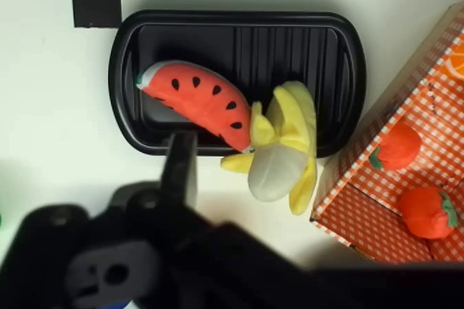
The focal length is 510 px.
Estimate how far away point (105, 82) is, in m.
0.545
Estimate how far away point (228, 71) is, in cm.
53.4
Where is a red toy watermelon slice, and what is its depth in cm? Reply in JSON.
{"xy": [177, 82], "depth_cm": 48.8}
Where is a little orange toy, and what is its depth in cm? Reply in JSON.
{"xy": [426, 208], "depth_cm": 51.5}
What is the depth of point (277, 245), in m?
0.599
